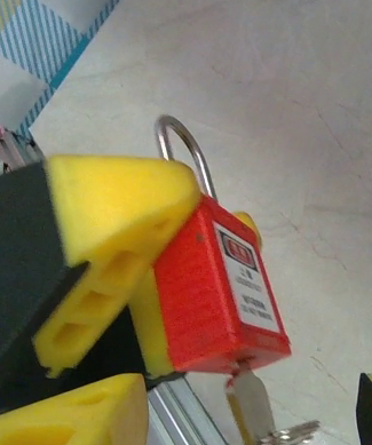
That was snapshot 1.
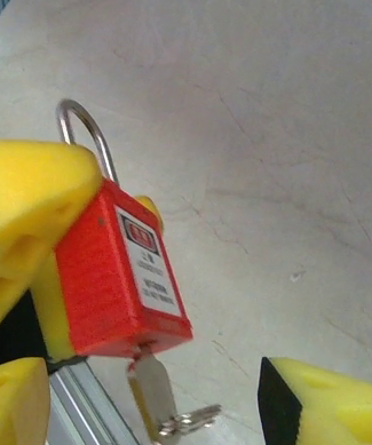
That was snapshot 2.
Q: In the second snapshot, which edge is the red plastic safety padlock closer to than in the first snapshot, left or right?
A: Left.
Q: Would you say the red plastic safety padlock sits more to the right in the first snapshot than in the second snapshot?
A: Yes.
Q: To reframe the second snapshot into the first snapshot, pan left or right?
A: Left.
